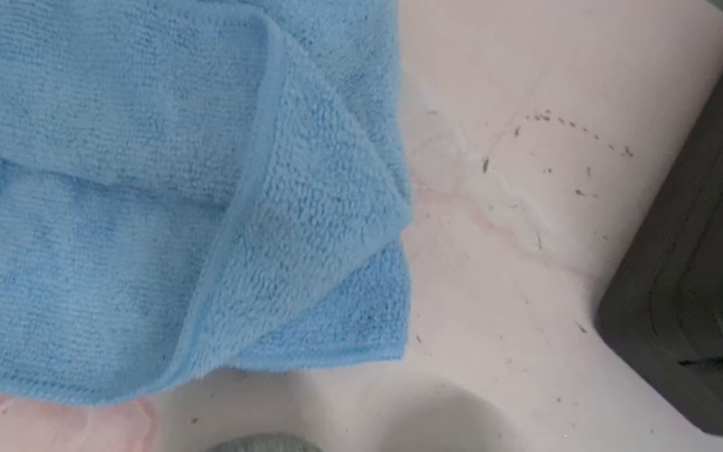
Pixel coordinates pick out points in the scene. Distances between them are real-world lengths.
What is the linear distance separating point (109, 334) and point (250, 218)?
6.4 centimetres

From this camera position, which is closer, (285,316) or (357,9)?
(285,316)

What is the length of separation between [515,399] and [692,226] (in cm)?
8.9

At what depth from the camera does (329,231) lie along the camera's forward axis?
175 millimetres

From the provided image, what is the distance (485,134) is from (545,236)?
4.7cm

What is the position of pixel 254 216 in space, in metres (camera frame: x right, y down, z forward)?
(-0.032, -0.002, 0.167)

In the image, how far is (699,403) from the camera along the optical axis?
250 mm

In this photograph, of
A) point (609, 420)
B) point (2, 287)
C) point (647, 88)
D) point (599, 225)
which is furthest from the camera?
point (647, 88)

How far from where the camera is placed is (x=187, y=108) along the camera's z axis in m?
0.179

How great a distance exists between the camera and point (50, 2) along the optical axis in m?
0.185

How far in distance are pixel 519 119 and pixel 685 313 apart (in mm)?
98

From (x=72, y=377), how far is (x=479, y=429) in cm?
15.3

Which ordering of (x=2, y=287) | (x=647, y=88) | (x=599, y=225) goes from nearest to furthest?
1. (x=2, y=287)
2. (x=599, y=225)
3. (x=647, y=88)

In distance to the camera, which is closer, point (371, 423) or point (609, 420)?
point (371, 423)

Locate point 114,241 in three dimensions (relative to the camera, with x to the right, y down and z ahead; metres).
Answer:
(-0.084, 0.005, 0.188)

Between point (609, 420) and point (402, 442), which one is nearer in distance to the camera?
point (402, 442)

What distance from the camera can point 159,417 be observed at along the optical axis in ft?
0.620

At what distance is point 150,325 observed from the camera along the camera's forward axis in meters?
0.184

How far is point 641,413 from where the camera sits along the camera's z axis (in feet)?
0.874

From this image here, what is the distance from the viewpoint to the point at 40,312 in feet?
0.583

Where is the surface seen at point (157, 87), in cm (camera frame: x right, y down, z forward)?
(-6.4, -4.0, 17.8)

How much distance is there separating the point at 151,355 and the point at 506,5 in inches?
8.38

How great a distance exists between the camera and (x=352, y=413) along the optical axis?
0.216 metres
